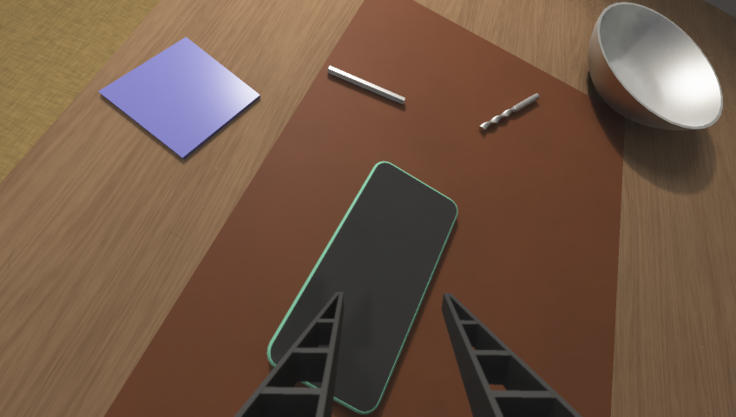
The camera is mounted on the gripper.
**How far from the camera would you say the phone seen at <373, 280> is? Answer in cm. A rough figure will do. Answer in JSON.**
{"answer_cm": 19}

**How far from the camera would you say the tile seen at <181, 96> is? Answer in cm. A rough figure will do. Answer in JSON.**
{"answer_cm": 20}

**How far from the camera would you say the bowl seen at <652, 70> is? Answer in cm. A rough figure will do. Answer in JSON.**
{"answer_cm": 33}

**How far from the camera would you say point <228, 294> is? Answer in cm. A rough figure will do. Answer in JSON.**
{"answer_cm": 17}

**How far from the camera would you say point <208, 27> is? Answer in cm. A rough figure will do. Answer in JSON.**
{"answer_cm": 23}

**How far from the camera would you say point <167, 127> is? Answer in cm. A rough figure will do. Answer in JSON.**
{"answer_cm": 19}

